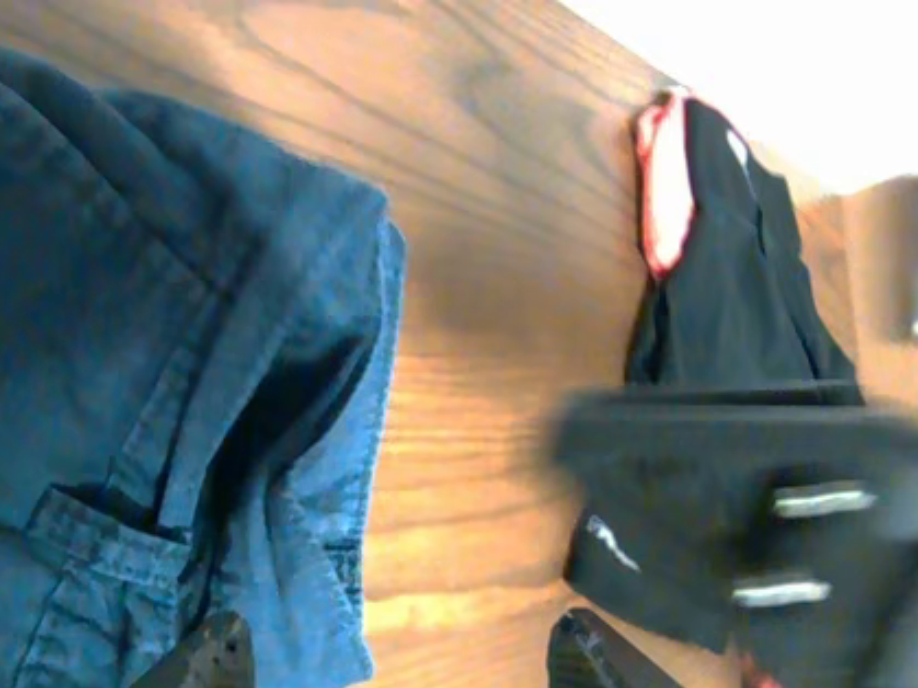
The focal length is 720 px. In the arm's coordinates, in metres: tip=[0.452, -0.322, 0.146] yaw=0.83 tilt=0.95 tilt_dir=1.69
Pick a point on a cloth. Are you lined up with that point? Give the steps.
Cloth: pixel (51, 294)
Spot straight below the gripper: (129, 601)
Error right in the image ≈ -0.027 m
Error up in the image ≈ 0.063 m
Image right, in the arm's axes = (cos(yaw), sin(yaw)) = (cos(0.83), sin(0.83)) = (0.675, 0.738)
Image up, in the arm's axes = (-sin(yaw), cos(yaw)) = (-0.738, 0.675)
Move = error right * image right + error up * image up = -0.027 * (0.675, 0.738) + 0.063 * (-0.738, 0.675) = (-0.065, 0.023) m
Goal = tip + move = (0.452, -0.322) + (-0.065, 0.023) = (0.387, -0.299) m
Length of the move = sqrt((-0.065)^2 + 0.023^2) = 0.069 m
Lined up (within 0.02 m)? 0.069 >= 0.02, so no
